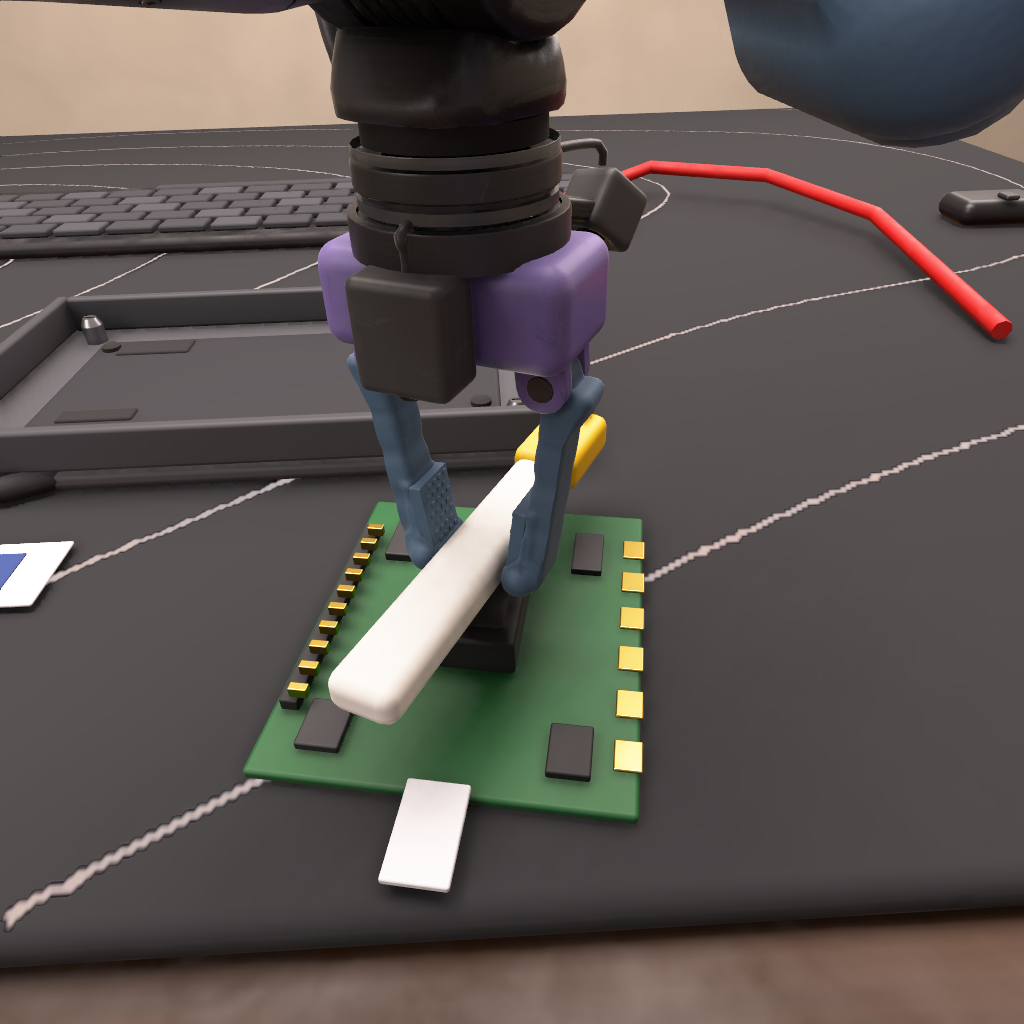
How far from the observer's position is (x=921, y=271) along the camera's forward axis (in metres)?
0.73

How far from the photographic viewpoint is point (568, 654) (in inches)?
12.93

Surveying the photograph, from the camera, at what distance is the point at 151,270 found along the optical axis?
791mm

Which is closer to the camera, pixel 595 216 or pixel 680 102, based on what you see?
pixel 595 216

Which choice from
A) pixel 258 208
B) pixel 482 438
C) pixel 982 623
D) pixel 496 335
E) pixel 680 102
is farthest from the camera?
pixel 680 102

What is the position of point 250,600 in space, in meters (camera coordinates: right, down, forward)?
(-0.129, 0.044, 0.369)

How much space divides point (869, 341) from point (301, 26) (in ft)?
6.63

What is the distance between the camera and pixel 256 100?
2.11m

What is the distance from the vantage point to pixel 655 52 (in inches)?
82.14

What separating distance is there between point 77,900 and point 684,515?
32.0 cm

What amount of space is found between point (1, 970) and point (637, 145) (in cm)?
133.2

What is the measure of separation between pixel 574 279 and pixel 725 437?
0.29 meters

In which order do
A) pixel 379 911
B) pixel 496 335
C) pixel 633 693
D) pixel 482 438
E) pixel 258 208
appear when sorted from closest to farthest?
1. pixel 496 335
2. pixel 379 911
3. pixel 633 693
4. pixel 482 438
5. pixel 258 208

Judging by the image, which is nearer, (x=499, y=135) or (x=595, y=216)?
(x=499, y=135)

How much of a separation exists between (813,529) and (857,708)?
0.400 ft

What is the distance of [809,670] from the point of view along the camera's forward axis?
324 mm

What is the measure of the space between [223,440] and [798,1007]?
381mm

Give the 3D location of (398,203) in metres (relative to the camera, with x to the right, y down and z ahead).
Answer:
(-0.031, -0.085, 0.207)

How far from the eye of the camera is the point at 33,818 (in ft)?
0.91

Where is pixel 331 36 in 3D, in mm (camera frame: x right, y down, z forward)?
(-54, -141, 223)

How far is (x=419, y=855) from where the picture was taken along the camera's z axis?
0.25 metres

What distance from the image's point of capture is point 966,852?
25.7 cm

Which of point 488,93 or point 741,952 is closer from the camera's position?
point 488,93
